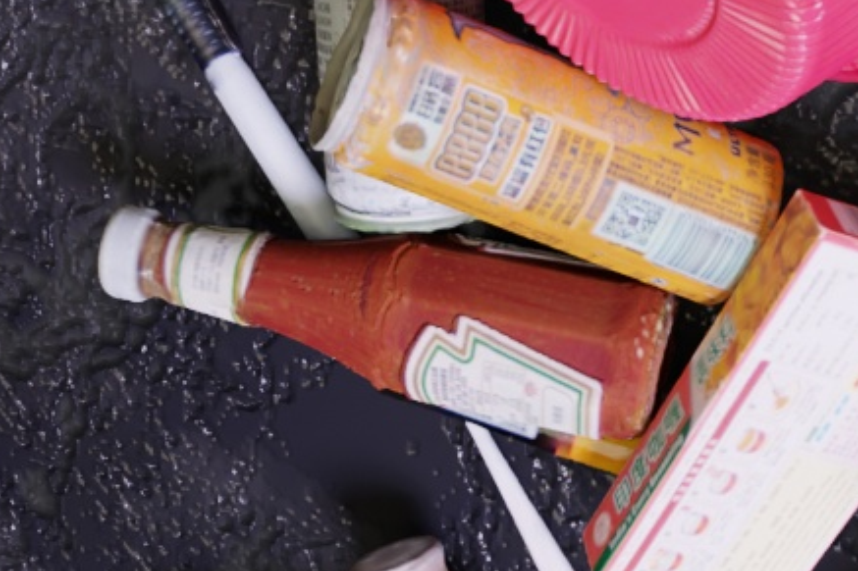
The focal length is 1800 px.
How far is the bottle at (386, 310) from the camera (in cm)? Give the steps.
Opposite edges: (97, 251), (660, 376)
Real size ≈ 20.4 cm
Size in pixels = √((660 - 97)² + (376 - 251)²) = 577 px
Depth = focal length · real size / size in pixels = 1800 · 20.4 / 577 = 63.6 cm
